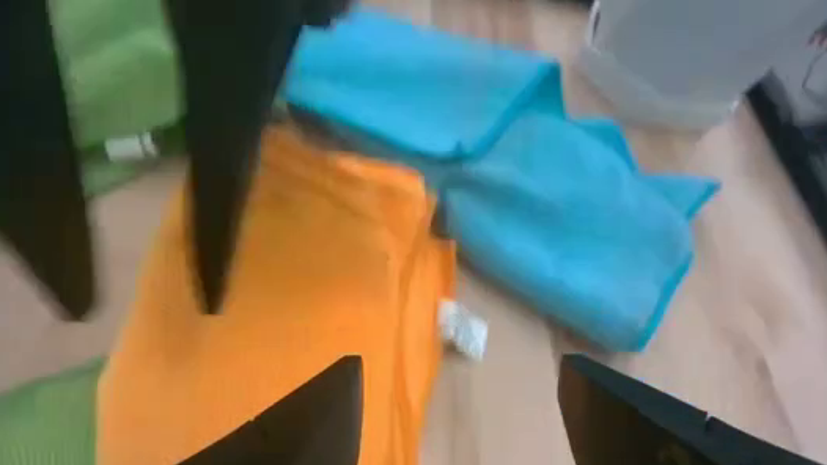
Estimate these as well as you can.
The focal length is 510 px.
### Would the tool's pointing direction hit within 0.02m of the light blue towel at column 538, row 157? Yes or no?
No

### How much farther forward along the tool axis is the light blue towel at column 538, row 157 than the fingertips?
Around 18.8cm

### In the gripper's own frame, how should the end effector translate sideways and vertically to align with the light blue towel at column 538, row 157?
Right by 5.7cm, up by 2.3cm

